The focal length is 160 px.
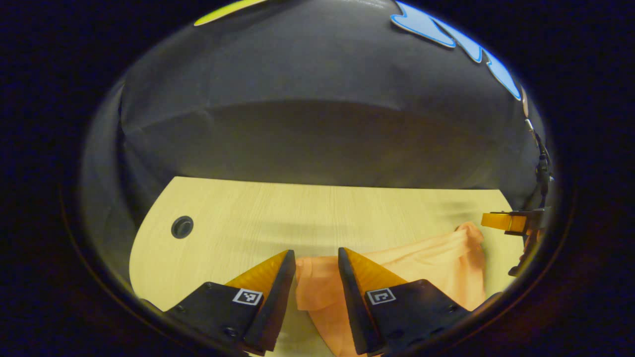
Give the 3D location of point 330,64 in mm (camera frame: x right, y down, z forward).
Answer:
(18, -188, 165)

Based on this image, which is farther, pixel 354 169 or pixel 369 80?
pixel 354 169

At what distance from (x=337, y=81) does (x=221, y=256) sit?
34.0 centimetres

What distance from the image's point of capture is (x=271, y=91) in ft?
0.628

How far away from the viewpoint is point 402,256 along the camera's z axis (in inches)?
7.60

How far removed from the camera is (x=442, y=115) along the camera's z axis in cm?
19.6

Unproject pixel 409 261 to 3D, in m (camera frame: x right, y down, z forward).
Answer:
(0.140, 0.138, 0.184)

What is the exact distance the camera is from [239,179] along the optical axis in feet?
1.037

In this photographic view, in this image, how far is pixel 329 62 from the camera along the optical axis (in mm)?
163

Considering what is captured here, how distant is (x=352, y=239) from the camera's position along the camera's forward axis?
0.230m

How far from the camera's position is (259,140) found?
0.820 feet

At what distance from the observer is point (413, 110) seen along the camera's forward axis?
0.199 meters

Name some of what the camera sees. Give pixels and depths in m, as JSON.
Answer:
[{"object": "dark booth wall", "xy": [318, 124], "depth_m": 0.231}, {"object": "pale wooden table", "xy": [238, 212], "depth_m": 0.252}, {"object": "peach-orange shirt", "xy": [421, 257], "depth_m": 0.187}]

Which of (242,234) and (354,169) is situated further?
(354,169)

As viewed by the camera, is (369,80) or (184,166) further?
(184,166)

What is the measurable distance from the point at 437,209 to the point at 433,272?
0.581 feet

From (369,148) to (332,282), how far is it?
24.4cm

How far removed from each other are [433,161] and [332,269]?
0.309 meters
